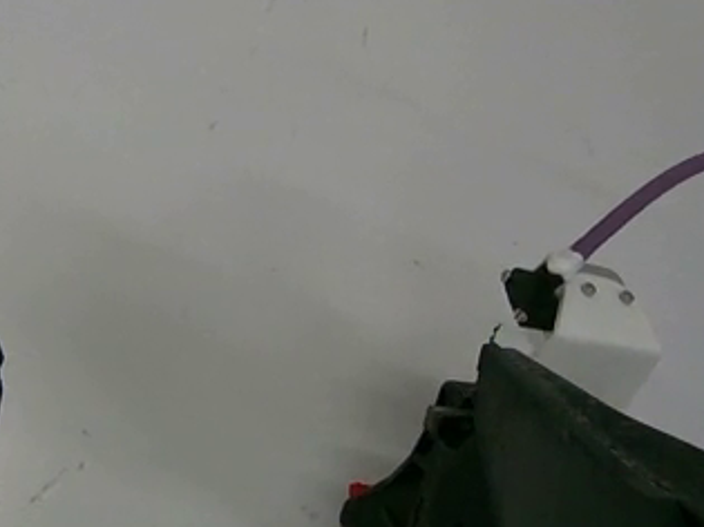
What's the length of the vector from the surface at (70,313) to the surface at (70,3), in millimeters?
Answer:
Best guess: 175 millimeters.
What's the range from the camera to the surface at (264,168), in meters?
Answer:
The surface at (264,168) sits about 0.487 meters away.
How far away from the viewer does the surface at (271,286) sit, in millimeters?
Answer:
The surface at (271,286) sits about 464 millimeters away.
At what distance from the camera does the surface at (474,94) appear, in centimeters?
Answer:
Depth: 58.8 centimeters.
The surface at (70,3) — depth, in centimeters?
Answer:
Roughly 46.2 centimeters.
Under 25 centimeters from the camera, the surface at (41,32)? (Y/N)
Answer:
N
